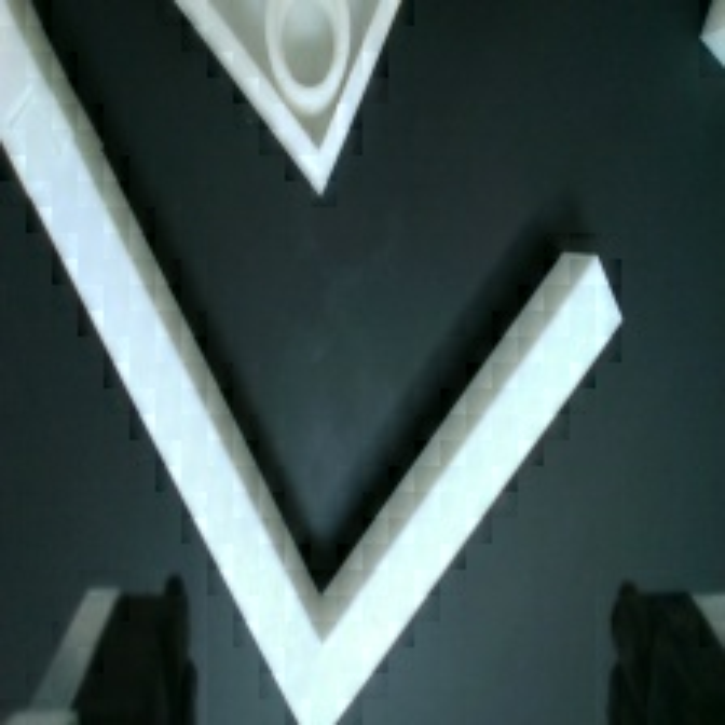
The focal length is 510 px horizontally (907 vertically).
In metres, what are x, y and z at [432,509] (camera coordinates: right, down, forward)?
(0.028, 0.037, 0.219)

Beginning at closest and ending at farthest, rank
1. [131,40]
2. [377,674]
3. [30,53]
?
[30,53]
[131,40]
[377,674]

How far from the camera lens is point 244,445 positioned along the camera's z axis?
23.3 centimetres

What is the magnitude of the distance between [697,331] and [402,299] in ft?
0.495

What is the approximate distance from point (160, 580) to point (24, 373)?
0.077 metres

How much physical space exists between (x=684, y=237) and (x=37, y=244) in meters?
0.300

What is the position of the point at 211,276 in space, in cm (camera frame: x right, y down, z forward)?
(-7.0, -2.0, 23.1)

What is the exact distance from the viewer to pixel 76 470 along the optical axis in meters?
0.229

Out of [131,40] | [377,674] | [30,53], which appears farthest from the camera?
[377,674]

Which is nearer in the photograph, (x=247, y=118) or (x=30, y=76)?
(x=30, y=76)

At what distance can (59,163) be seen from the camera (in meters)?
0.192

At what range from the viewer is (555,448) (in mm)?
255

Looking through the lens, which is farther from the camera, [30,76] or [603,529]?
[603,529]

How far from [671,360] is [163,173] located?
0.817 ft

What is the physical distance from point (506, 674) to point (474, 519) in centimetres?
7.0

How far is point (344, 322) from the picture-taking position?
239 millimetres

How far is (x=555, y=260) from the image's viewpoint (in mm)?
247

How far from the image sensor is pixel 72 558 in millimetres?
232

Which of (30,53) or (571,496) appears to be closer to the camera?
(30,53)

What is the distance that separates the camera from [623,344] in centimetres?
25.5

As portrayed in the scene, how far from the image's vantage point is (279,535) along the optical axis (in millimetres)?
226

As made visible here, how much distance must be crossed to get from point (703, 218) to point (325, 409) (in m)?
0.195

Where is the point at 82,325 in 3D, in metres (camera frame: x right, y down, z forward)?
(-0.125, -0.008, 0.224)
